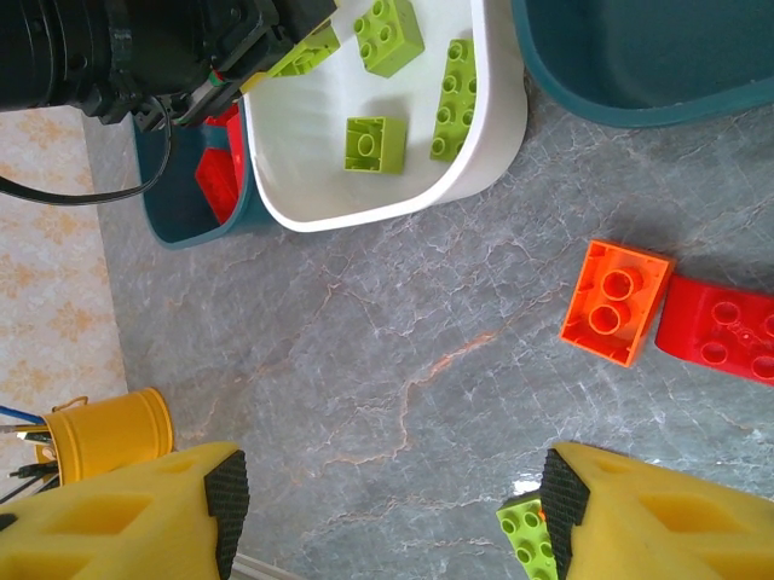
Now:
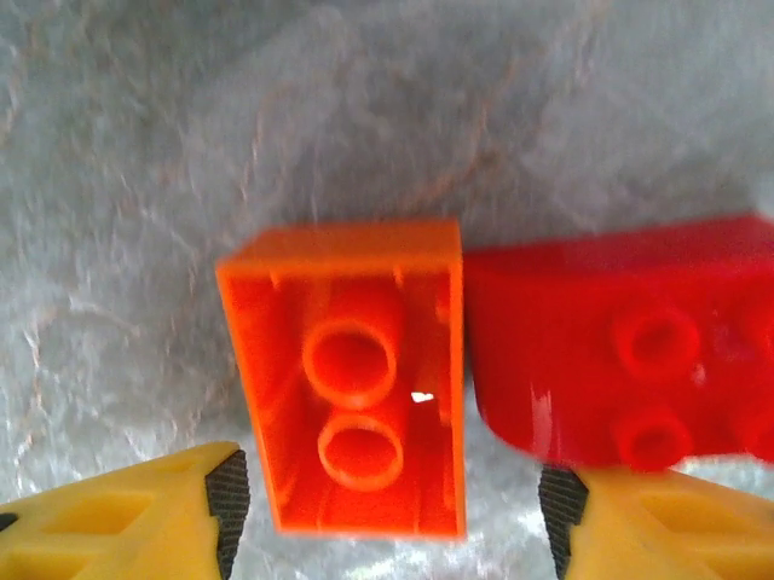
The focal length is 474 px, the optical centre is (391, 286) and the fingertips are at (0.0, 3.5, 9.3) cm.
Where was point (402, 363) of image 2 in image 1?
[634, 291]
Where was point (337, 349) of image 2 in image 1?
[613, 277]
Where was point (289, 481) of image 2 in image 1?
[572, 322]
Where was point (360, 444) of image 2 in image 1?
[605, 314]
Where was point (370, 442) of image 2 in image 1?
[610, 315]
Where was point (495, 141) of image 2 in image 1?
[704, 238]
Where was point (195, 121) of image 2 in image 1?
[596, 197]
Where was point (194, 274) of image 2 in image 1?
[565, 246]
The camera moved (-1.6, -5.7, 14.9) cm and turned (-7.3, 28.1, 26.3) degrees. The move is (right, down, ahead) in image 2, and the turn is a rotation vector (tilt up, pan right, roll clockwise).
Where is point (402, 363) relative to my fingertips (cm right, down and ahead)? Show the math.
Same point in image 1: (634, 291)
Lens distortion: small
With the camera's turn undone = (634, 291) rotated by (7.3, -28.1, -26.3) degrees = (358, 185)
Disparity in y = 185 - 363 = -178 px
Pixels from centre = 185 - 286 = -101 px
Depth = (focal length * move down - pixels from centre * move ahead) / disparity = (474 * (-5.7) - (-101) * 14.9) / (-178) = (-2701.8 - (-1504.9)) / (-178) = -1196.9 / (-178) = 6.7 cm
Right of the camera = (x - centre x) * depth / focal length = (402 - 391) * 6.7 / 474 = 0.2 cm
Down from the camera = (y - centre y) * depth / focal length = (363 - 286) * 6.7 / 474 = 1.1 cm
From the fingertips = (right, down, depth) - fingertips = (0.2, 1.1, 6.7) - (0.0, 3.5, 9.3) = (0.2, -2.4, -2.6) cm
Between the fingers? no
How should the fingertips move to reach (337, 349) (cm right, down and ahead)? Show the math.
Same point in image 1: (613, 277)
Lens distortion: small
With the camera's turn undone = (613, 277) rotated by (7.3, -28.1, -26.3) degrees = (337, 180)
Disparity in y = 180 - 349 = -169 px
Pixels from centre = 180 - 286 = -106 px
Depth = (focal length * move down - pixels from centre * move ahead) / disparity = (474 * (-5.7) - (-106) * 14.9) / (-169) = (-2701.8 - (-1579.4)) / (-169) = -1122.4 / (-169) = 6.6 cm
Right of the camera = (x - centre x) * depth / focal length = (337 - 391) * 6.6 / 474 = -0.8 cm
Down from the camera = (y - centre y) * depth / focal length = (349 - 286) * 6.6 / 474 = 0.9 cm
From the fingertips = (right, down, depth) - fingertips = (-0.8, 0.9, 6.6) - (0.0, 3.5, 9.3) = (-0.8, -2.6, -2.7) cm
Between the fingers? no
